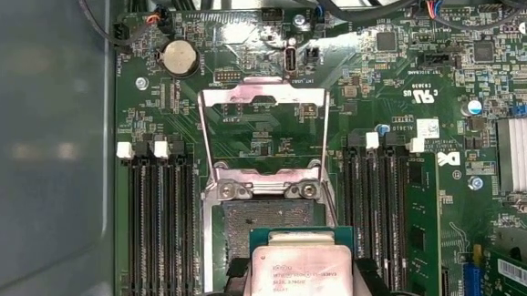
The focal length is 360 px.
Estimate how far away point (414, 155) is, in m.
0.194
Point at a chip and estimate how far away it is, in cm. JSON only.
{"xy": [298, 293], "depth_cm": 15.2}
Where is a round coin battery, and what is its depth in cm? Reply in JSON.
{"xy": [180, 56], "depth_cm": 21.0}
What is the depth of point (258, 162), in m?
0.211
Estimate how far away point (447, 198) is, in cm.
21.0
